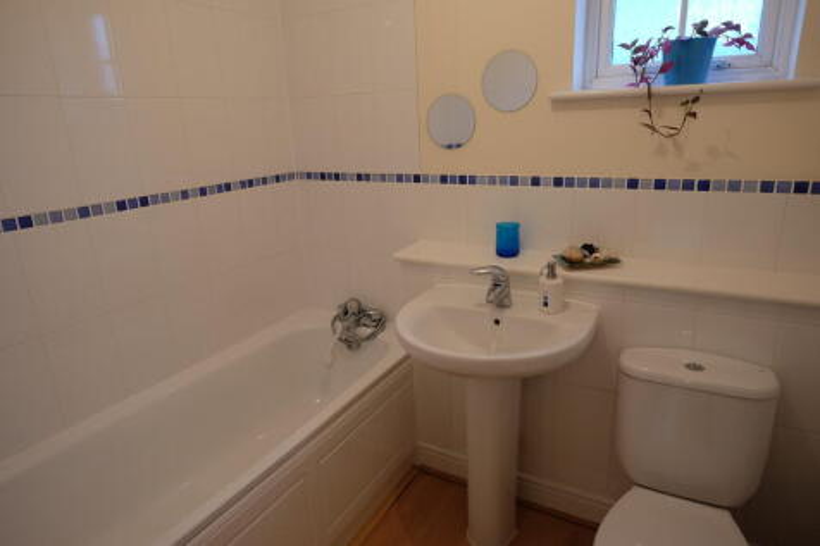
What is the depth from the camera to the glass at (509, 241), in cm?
172.6
